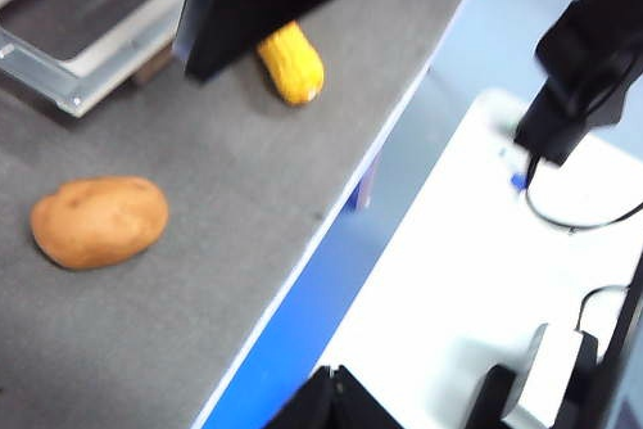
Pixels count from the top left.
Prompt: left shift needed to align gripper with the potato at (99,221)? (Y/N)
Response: Y

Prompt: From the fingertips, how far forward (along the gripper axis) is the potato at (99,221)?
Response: It's 29.9 cm.

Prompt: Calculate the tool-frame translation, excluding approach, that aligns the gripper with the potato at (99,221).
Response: It's 16.8 cm to the left and 4.6 cm down.

